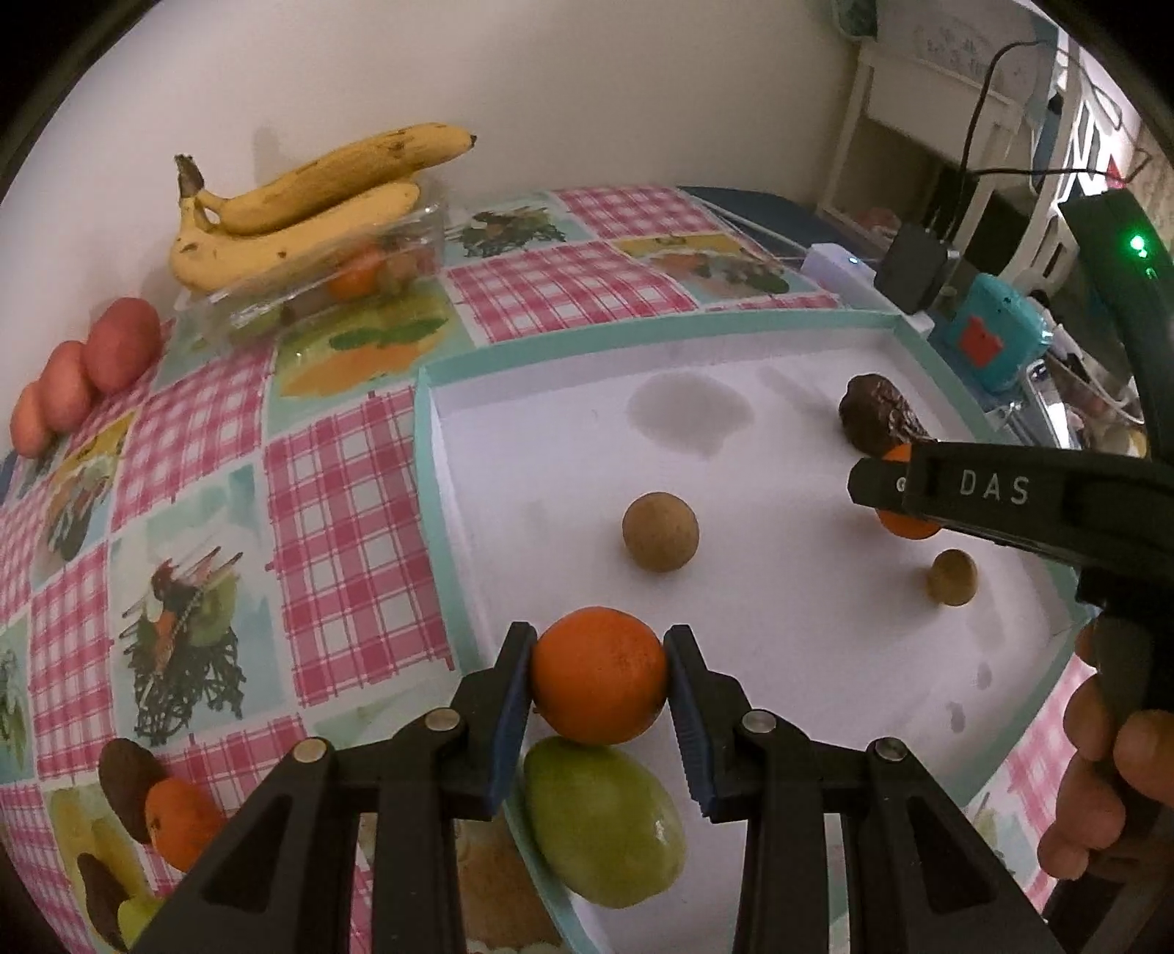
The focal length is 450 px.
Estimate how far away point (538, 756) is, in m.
0.102
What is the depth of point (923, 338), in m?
0.213
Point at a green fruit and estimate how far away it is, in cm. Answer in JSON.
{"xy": [605, 823], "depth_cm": 8.6}
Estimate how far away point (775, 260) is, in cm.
30.7
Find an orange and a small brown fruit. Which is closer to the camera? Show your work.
Orange: at (596, 667), depth ≈ 9.4 cm
Small brown fruit: at (662, 534), depth ≈ 14.0 cm
Comparison: 9.4 < 14.0
Closer: orange
